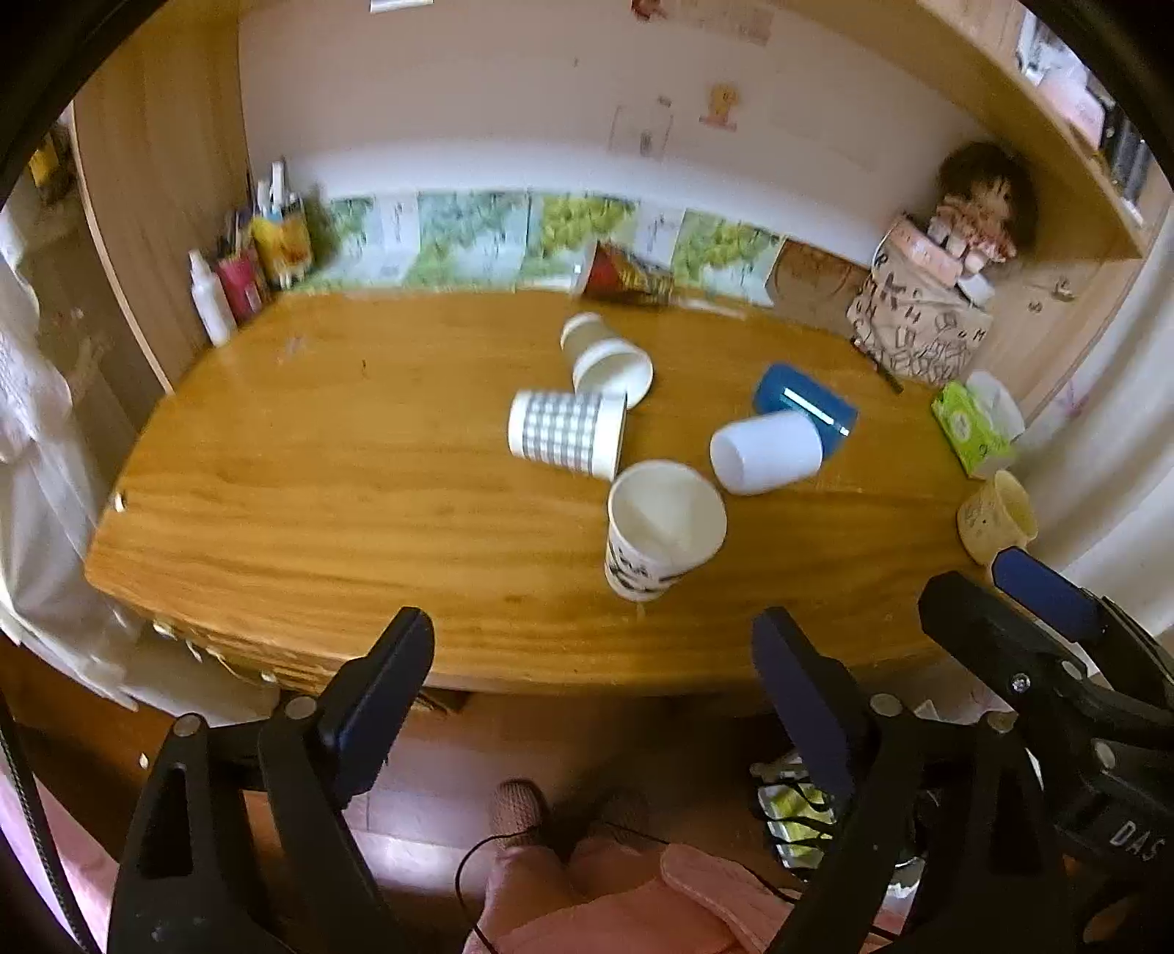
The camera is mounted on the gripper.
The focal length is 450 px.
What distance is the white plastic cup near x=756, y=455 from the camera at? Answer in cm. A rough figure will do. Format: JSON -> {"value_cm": 35}
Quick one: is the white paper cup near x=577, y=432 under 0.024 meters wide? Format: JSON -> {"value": false}
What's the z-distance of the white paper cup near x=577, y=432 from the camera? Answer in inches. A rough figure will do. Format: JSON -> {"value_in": 13}
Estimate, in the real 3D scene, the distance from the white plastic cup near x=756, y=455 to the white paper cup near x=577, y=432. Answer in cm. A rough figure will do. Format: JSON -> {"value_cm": 15}
